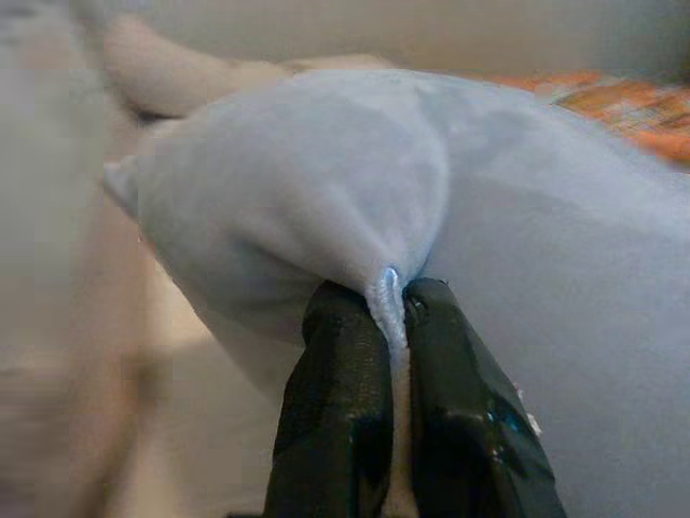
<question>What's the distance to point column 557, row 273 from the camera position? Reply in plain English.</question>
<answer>10.4 cm or so.</answer>
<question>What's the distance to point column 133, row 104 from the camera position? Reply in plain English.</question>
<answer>94.3 cm or so.</answer>
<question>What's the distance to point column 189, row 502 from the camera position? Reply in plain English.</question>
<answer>29.2 cm or so.</answer>
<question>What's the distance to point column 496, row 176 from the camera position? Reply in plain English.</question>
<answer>12.9 cm or so.</answer>
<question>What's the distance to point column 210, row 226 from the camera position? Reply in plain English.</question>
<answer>11.4 cm or so.</answer>
